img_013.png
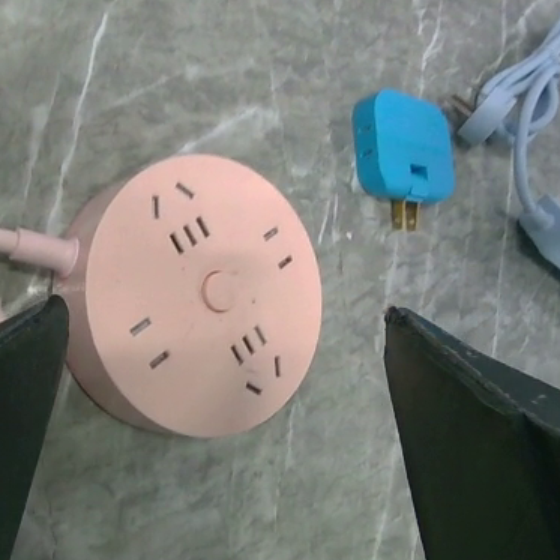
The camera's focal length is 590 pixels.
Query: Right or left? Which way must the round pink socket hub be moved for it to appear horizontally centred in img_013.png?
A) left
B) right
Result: B
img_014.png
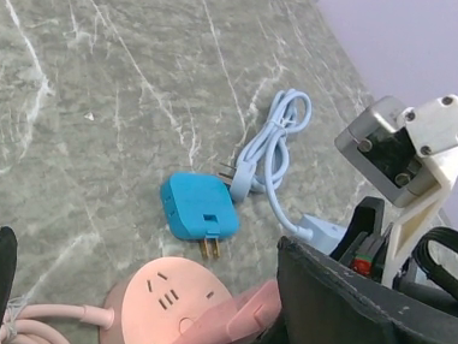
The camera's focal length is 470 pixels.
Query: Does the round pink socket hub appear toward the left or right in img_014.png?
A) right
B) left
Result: B
